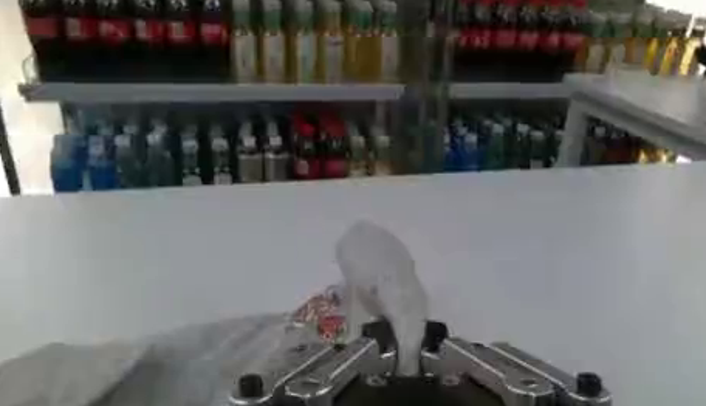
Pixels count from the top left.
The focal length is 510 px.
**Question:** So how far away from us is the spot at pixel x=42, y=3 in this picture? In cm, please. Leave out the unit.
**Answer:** 111.8

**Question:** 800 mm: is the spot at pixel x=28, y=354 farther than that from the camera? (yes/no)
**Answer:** no

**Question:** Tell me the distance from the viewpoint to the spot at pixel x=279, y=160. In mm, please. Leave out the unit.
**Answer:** 1346

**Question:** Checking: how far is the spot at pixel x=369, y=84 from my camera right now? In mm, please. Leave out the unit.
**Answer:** 1321

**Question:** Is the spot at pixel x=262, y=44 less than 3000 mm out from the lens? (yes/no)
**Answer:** yes

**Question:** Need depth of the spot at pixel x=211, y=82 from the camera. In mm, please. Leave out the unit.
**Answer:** 1223

